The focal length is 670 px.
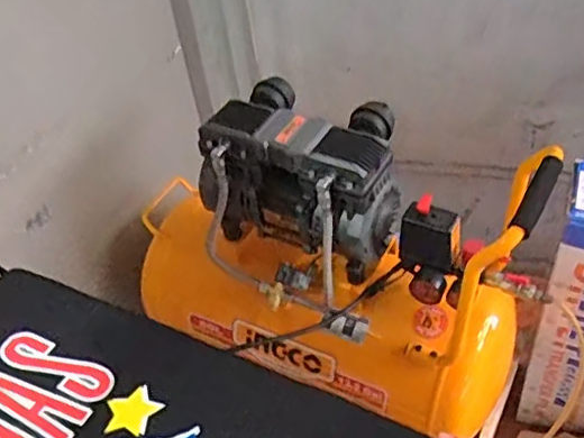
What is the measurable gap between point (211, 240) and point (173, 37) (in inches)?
17.96

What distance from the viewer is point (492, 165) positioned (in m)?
1.441

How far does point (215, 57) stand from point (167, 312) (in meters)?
0.512

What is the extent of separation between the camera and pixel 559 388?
4.347 feet

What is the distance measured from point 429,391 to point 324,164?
17.62 inches

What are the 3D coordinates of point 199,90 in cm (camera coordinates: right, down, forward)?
(-18.7, -26.4, 142.4)

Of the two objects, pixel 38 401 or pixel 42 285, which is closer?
pixel 38 401

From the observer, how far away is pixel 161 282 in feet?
4.198

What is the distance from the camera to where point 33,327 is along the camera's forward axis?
0.645 m

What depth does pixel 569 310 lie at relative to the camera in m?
1.157

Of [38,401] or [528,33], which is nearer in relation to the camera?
[38,401]

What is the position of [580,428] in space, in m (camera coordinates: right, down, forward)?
(0.622, 0.454, 1.366)

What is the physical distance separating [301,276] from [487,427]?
1.629 feet

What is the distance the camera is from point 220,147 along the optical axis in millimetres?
979

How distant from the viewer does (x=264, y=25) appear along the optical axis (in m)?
1.305

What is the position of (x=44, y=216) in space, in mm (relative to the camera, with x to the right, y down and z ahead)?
(-398, -3, 1143)

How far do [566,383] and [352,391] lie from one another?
0.527m

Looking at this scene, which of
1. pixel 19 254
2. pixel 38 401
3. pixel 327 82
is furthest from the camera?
pixel 327 82

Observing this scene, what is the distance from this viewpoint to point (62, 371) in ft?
1.984

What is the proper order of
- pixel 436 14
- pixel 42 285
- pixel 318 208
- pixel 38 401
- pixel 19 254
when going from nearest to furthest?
pixel 38 401
pixel 42 285
pixel 318 208
pixel 19 254
pixel 436 14

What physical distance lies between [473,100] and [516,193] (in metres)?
0.415

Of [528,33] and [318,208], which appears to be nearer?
[318,208]

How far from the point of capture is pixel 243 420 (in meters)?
0.551
